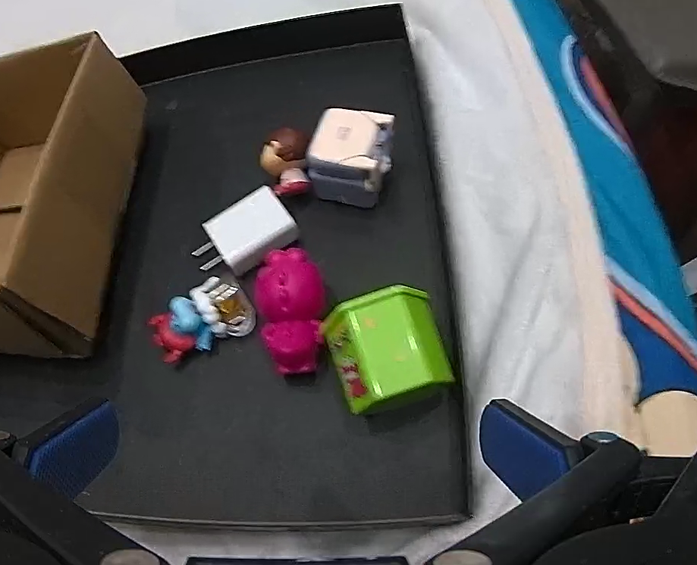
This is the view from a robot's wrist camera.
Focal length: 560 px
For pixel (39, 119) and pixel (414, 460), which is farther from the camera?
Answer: pixel (39, 119)
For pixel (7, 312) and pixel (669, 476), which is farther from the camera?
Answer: pixel (7, 312)
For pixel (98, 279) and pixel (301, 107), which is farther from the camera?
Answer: pixel (301, 107)
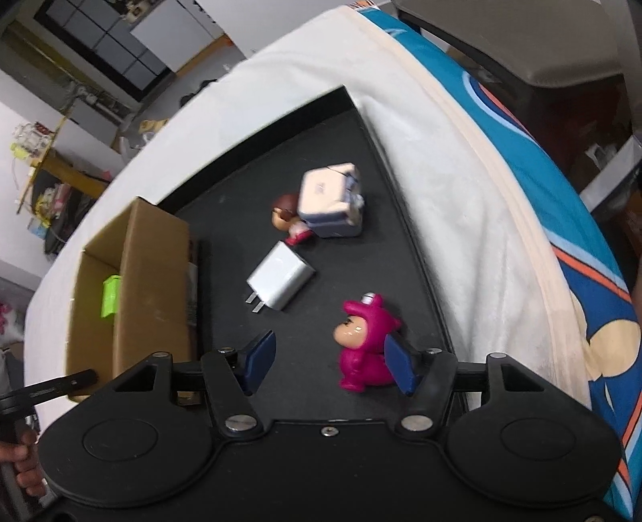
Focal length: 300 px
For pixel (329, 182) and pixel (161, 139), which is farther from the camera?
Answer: pixel (161, 139)
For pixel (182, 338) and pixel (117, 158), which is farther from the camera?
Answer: pixel (117, 158)
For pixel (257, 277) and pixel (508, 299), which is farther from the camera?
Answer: pixel (257, 277)
